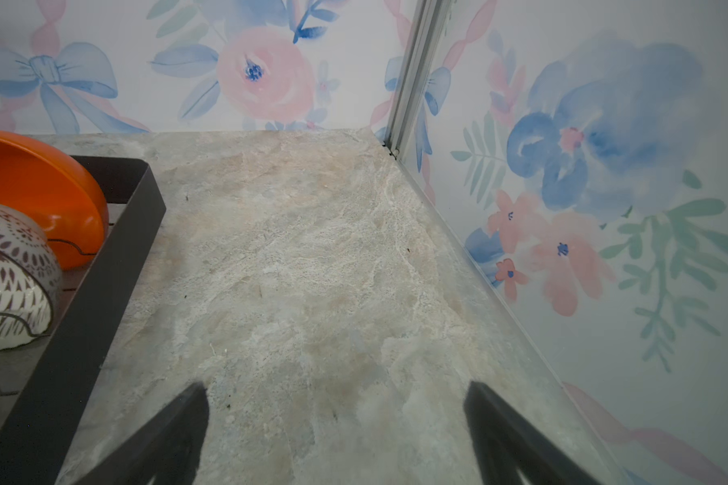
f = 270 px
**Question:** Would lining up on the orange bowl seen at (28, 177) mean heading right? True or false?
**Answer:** False

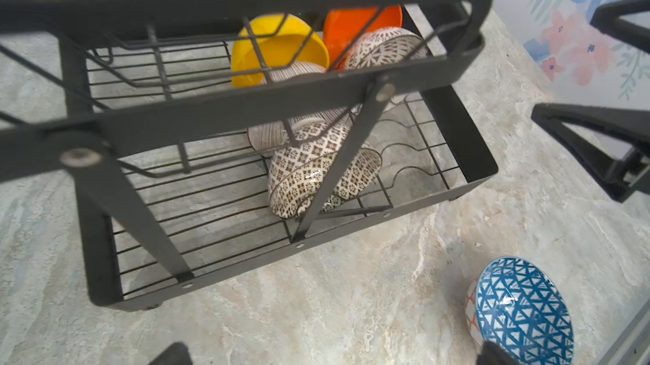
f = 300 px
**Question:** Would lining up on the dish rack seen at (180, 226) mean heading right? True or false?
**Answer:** False

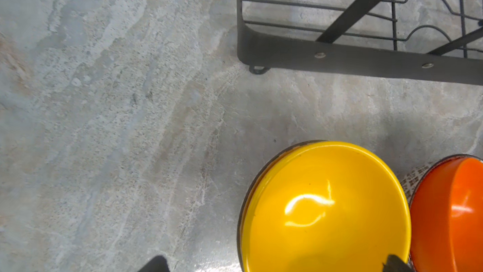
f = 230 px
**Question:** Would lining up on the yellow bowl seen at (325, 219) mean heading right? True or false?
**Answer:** True

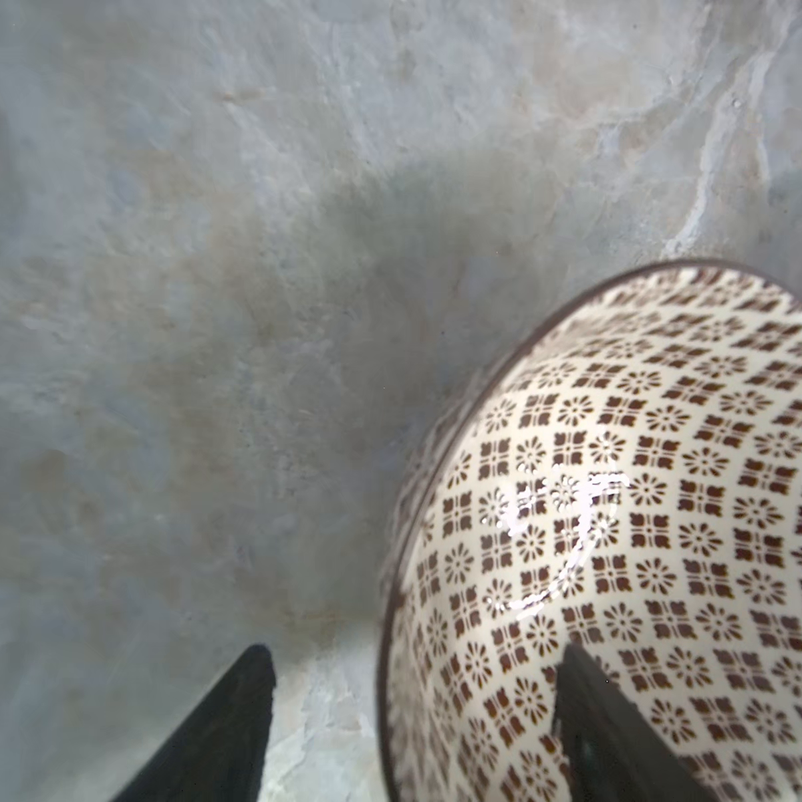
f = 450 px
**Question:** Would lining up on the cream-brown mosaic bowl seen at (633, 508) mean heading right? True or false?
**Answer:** True

